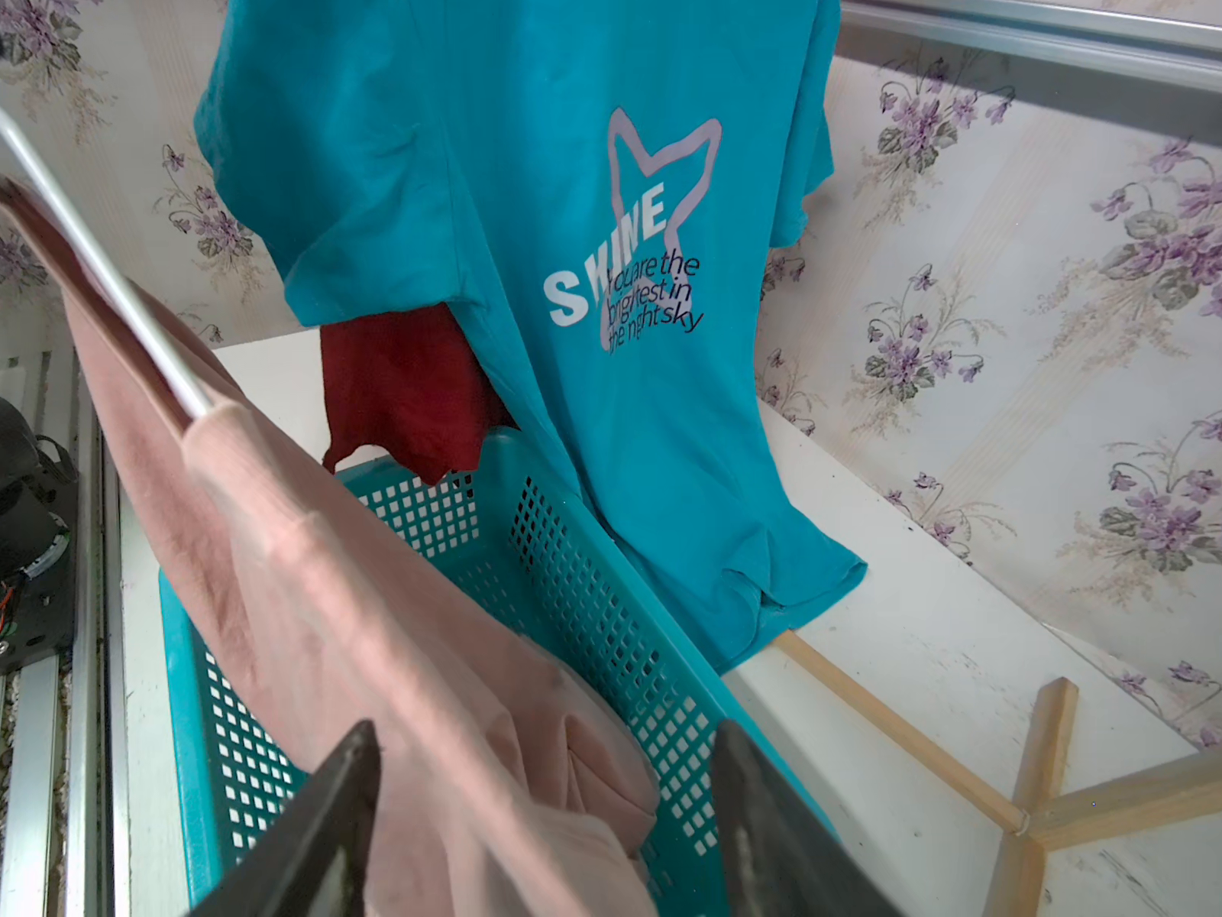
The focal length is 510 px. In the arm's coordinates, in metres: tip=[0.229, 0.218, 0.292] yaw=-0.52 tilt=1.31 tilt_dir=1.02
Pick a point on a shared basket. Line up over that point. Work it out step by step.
Shared basket: pixel (595, 603)
Going straight down, the gripper lands: below the image
Offset right in the image ~ 0.058 m
Offset up in the image ~ 0.170 m
Image right, in the arm's axes = (cos(yaw), sin(yaw)) = (cos(-0.52), sin(-0.52)) = (0.868, -0.497)
Image up, in the arm's axes = (-sin(yaw), cos(yaw)) = (0.497, 0.868)
Move = offset right * image right + offset up * image up = 0.058 * (0.868, -0.497) + 0.170 * (0.497, 0.868) = (0.135, 0.119) m
Target = tip + move = (0.229, 0.218) + (0.135, 0.119) = (0.364, 0.337) m
Distance to move = sqrt(0.135**2 + 0.119**2) = 0.180 m
Lined up before moving (within 0.02 m)? 0.180 >= 0.02, so no
